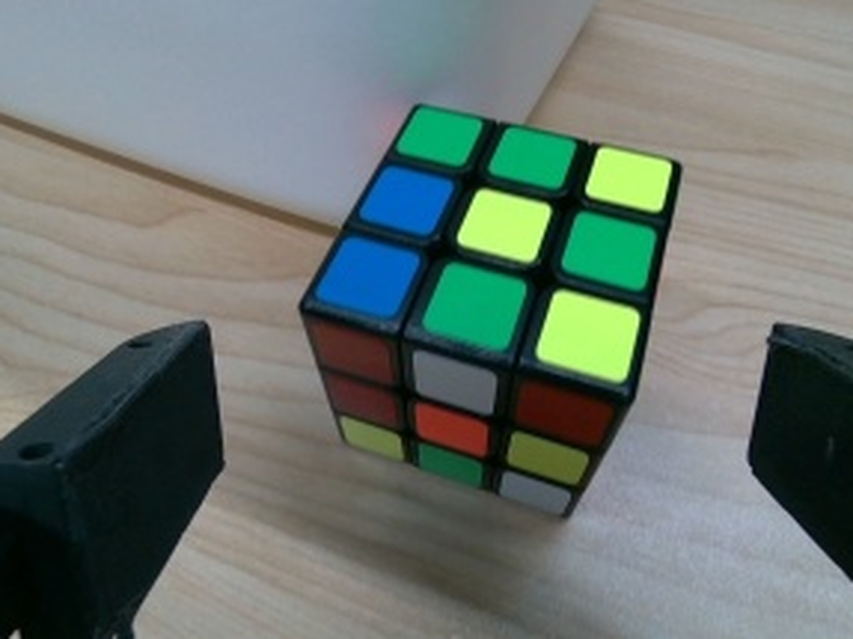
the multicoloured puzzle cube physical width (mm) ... 55
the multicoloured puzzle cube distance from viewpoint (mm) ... 106
